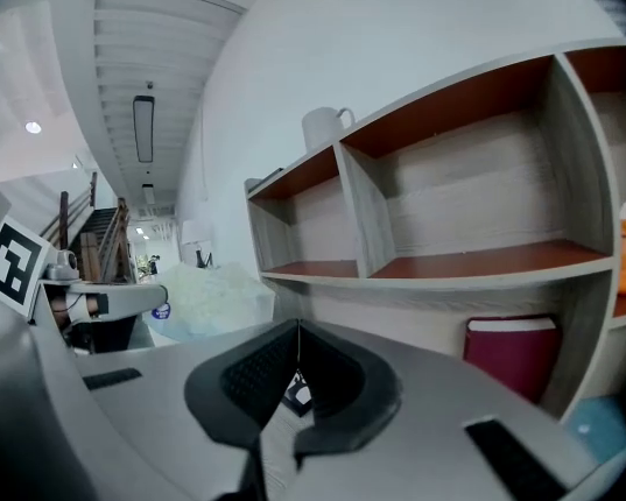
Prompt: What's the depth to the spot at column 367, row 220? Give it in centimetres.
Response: Roughly 26 centimetres from the viewpoint.

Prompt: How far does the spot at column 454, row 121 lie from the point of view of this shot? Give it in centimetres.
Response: Its depth is about 19 centimetres.

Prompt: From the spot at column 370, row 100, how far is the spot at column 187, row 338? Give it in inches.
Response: roughly 19 inches

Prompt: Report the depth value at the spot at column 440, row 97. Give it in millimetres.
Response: 135 millimetres or so.

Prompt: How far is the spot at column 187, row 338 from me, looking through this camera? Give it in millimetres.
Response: 148 millimetres, roughly.

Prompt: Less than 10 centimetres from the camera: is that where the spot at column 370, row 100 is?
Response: nope

